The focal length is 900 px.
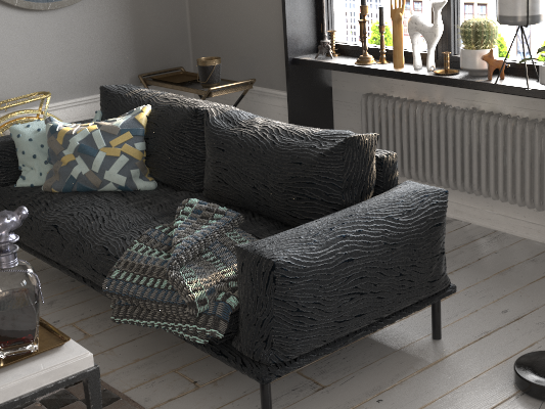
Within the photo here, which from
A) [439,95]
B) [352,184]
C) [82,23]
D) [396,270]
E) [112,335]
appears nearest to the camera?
[396,270]

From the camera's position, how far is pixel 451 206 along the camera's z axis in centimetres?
467

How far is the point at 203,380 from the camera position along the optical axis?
325cm

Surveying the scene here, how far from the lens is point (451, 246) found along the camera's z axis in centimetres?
430

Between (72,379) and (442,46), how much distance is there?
273cm

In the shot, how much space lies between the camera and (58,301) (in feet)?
13.0

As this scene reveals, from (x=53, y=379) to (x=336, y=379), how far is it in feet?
3.86

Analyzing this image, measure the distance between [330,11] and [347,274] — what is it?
2.40 meters

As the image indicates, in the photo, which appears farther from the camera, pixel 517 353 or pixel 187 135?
pixel 187 135

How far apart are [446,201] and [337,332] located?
2.10ft

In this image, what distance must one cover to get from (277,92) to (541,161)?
157cm

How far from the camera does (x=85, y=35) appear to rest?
16.9ft

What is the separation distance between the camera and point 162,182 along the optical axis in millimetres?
4136

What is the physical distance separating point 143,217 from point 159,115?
1.92 ft

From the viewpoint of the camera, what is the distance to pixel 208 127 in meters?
3.76

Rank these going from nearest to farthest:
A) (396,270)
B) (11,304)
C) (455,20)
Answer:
(11,304) < (396,270) < (455,20)

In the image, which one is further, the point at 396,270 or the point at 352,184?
the point at 352,184

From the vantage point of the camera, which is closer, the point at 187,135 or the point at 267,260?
the point at 267,260

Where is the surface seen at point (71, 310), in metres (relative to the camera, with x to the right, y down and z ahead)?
(-0.85, 0.44, 3.87)

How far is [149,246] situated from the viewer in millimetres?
3347

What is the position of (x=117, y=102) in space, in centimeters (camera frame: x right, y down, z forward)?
(-75, -49, 433)

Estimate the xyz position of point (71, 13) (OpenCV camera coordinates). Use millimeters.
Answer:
(-1149, -1085, 5060)

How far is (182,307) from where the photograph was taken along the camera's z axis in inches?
117
